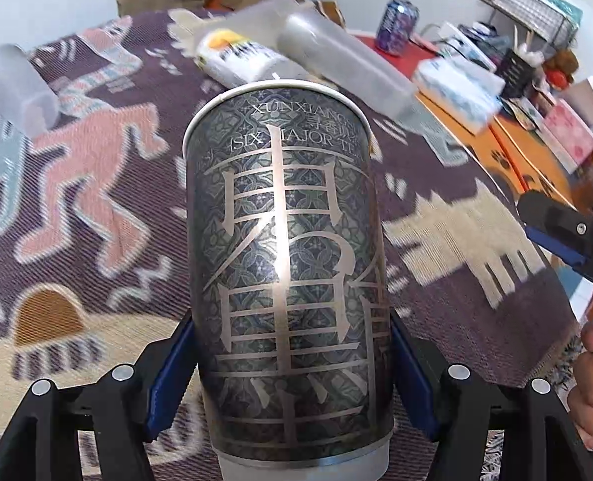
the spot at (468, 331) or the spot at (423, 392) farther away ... spot at (468, 331)
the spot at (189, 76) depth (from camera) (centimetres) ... 32.4
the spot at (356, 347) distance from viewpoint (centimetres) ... 8.7
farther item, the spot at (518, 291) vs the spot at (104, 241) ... spot at (518, 291)
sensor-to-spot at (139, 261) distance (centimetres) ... 19.6
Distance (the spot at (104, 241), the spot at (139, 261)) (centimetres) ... 3.5
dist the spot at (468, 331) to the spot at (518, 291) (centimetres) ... 9.3
